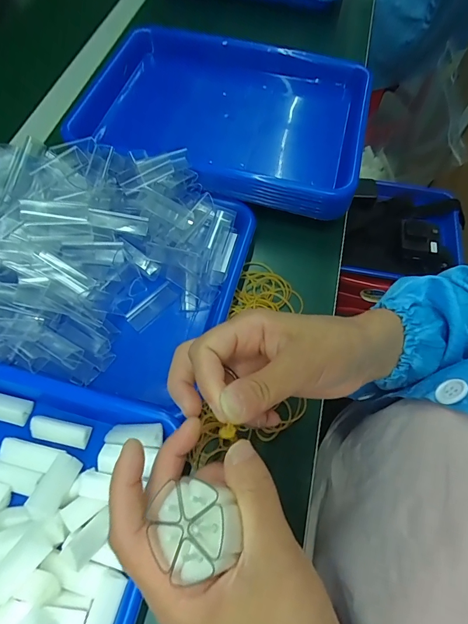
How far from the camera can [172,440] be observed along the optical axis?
0.20 meters

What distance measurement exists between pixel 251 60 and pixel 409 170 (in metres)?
0.71

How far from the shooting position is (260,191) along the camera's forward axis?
39.1 centimetres

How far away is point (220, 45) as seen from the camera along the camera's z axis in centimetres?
50.3

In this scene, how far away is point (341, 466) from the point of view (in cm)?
34.4

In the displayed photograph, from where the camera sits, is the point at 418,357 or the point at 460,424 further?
the point at 418,357

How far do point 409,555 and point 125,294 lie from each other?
0.996 feet

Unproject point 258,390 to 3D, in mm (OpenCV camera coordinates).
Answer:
(13, 42, 197)

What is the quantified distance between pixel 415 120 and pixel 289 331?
1.39 m

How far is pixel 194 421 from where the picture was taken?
0.21 m

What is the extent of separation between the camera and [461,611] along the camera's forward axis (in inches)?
6.94

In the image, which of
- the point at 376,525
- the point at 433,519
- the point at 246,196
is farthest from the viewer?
the point at 246,196

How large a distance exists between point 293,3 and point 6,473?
2.678 ft

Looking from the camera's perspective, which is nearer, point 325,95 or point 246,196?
point 246,196

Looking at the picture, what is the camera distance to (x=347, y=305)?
0.78 m

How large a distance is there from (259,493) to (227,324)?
91 mm

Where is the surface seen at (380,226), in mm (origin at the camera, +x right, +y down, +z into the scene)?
(302, -176, 759)

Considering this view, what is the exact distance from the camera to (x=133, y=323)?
1.170ft

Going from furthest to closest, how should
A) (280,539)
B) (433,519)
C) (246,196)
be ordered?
(246,196), (433,519), (280,539)

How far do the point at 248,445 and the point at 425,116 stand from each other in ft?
4.69

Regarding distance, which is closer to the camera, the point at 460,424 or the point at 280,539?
the point at 280,539

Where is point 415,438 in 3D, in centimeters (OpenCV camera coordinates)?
(12.0, 8.4, 24.4)

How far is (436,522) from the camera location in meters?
0.20
